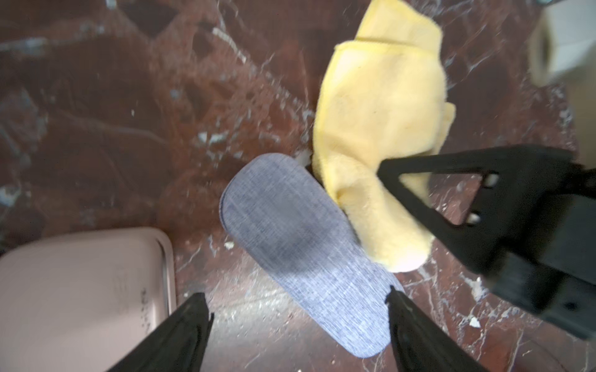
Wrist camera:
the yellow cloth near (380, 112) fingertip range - 12.5 cm
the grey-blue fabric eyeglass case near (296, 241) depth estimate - 13.4 cm
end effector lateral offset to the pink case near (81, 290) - left 10.9 cm
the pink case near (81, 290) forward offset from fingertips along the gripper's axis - 0.9 cm
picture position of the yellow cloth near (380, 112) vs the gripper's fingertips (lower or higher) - higher
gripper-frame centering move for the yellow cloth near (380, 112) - right 5.9 cm, up 6.4 cm
